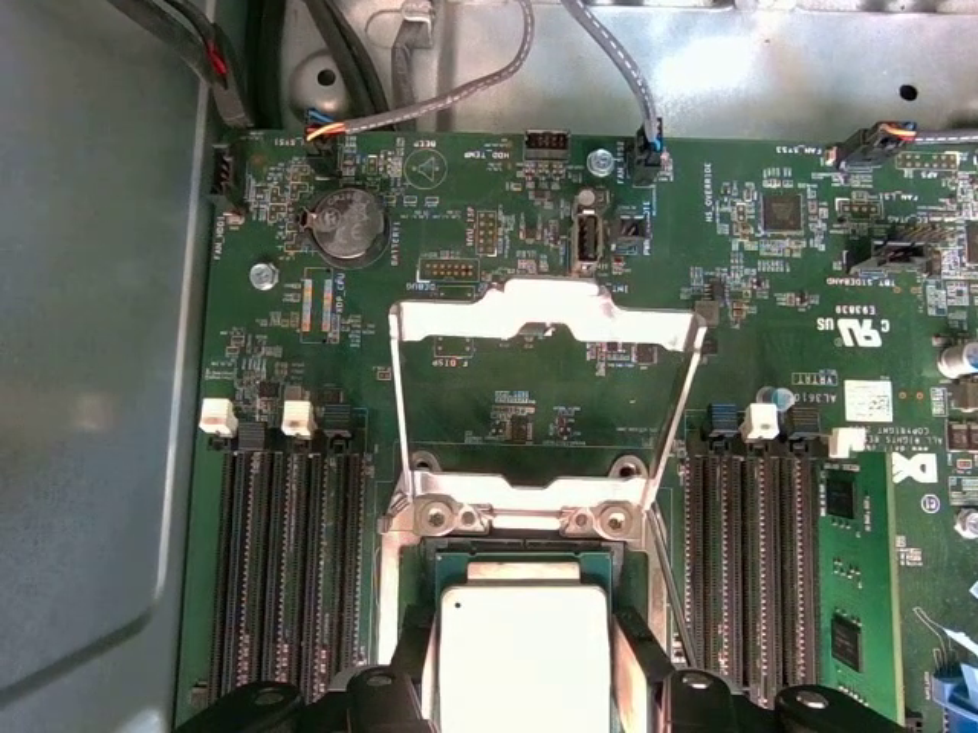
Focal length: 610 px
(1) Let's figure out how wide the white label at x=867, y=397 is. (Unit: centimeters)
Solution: Approximately 1.3 centimeters
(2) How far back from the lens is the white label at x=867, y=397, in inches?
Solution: Approximately 6.5 inches
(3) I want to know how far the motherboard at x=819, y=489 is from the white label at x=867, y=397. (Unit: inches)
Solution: Approximately 1.2 inches
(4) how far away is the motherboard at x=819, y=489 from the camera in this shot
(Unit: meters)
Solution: Approximately 0.156 meters
